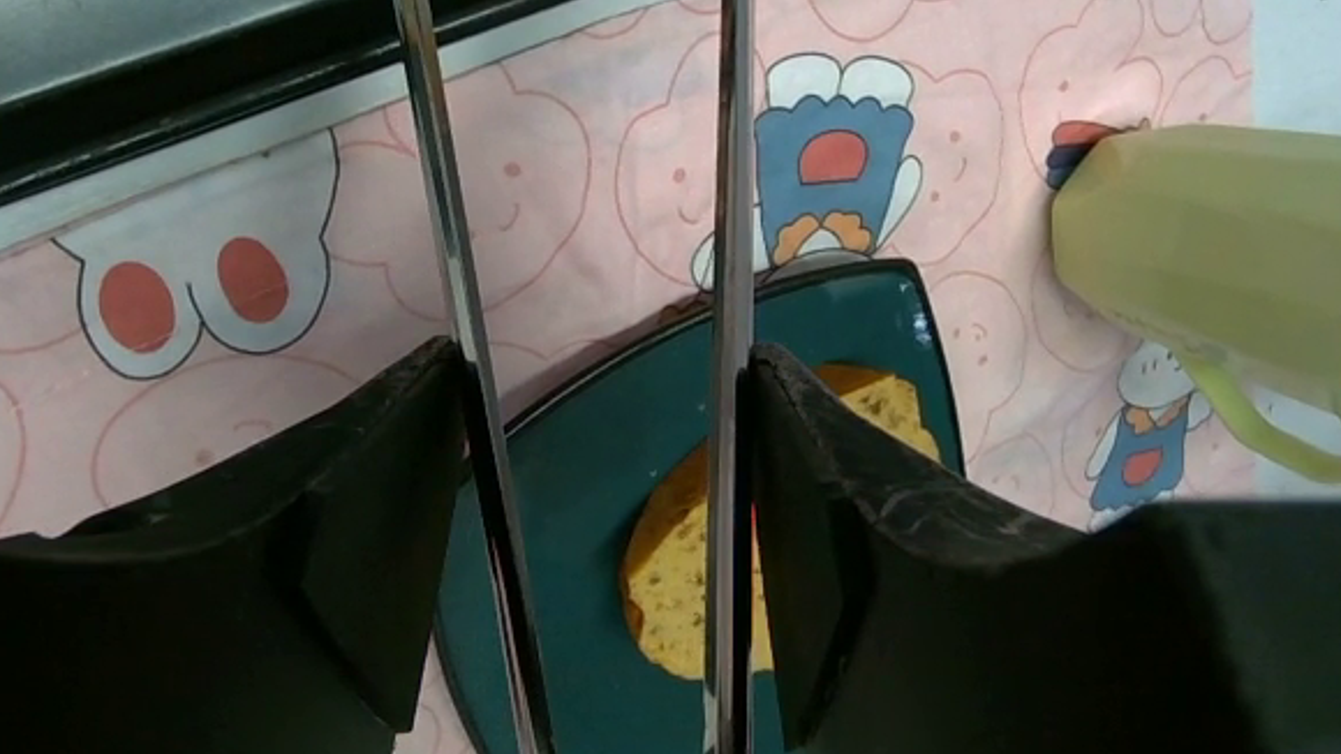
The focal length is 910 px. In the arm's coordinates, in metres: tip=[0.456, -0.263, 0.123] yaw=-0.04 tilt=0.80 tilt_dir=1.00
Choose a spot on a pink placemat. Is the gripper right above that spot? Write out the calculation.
Pink placemat: at (112, 359)
Where the gripper would land: (438, 247)
Gap right in the picture ≈ -0.078 m
Gap up in the picture ≈ -0.020 m
Picture right, in the arm's axes = (cos(yaw), sin(yaw)) = (cos(-0.04), sin(-0.04)) = (0.999, -0.040)
Picture up, in the arm's axes = (-sin(yaw), cos(yaw)) = (0.040, 0.999)
Move = gap right * picture right + gap up * picture up = -0.078 * (0.999, -0.040) + (-0.020) * (0.040, 0.999) = (-0.079, -0.017) m
Target = tip + move = (0.456, -0.263) + (-0.079, -0.017) = (0.377, -0.280) m
Length of the move = sqrt((-0.079)^2 + (-0.017)^2) = 0.081 m
Lined up (within 0.02 m)? 0.081 >= 0.02, so no
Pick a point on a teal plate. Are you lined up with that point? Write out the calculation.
Teal plate: at (590, 452)
Where the gripper would land: (438, 247)
Gap right in the picture ≈ 0.035 m
Gap up in the picture ≈ -0.059 m
Picture right, in the arm's axes = (cos(yaw), sin(yaw)) = (cos(-0.04), sin(-0.04)) = (0.999, -0.040)
Picture up, in the arm's axes = (-sin(yaw), cos(yaw)) = (0.040, 0.999)
Move = gap right * picture right + gap up * picture up = 0.035 * (0.999, -0.040) + (-0.059) * (0.040, 0.999) = (0.033, -0.060) m
Target = tip + move = (0.456, -0.263) + (0.033, -0.060) = (0.489, -0.323) m
Length of the move = sqrt(0.033^2 + (-0.060)^2) = 0.068 m
Lined up (within 0.02 m)? 0.068 >= 0.02, so no
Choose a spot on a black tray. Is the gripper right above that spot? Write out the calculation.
Black tray: at (61, 65)
Where the gripper would land: (438, 247)
Gap right in the picture ≈ -0.080 m
Gap up in the picture ≈ 0.047 m
Picture right, in the arm's axes = (cos(yaw), sin(yaw)) = (cos(-0.04), sin(-0.04)) = (0.999, -0.040)
Picture up, in the arm's axes = (-sin(yaw), cos(yaw)) = (0.040, 0.999)
Move = gap right * picture right + gap up * picture up = -0.080 * (0.999, -0.040) + 0.047 * (0.040, 0.999) = (-0.078, 0.050) m
Target = tip + move = (0.456, -0.263) + (-0.078, 0.050) = (0.378, -0.213) m
Length of the move = sqrt((-0.078)^2 + 0.050^2) = 0.093 m
Lined up (within 0.02 m)? 0.093 >= 0.02, so no
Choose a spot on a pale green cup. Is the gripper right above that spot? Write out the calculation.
Pale green cup: at (1233, 244)
Where the gripper would land: (438, 247)
Gap right in the picture ≈ 0.219 m
Gap up in the picture ≈ -0.005 m
Picture right, in the arm's axes = (cos(yaw), sin(yaw)) = (cos(-0.04), sin(-0.04)) = (0.999, -0.040)
Picture up, in the arm's axes = (-sin(yaw), cos(yaw)) = (0.040, 0.999)
Move = gap right * picture right + gap up * picture up = 0.219 * (0.999, -0.040) + (-0.005) * (0.040, 0.999) = (0.219, -0.014) m
Target = tip + move = (0.456, -0.263) + (0.219, -0.014) = (0.675, -0.277) m
Length of the move = sqrt(0.219^2 + (-0.014)^2) = 0.219 m
Lined up (within 0.02 m)? 0.219 >= 0.02, so no
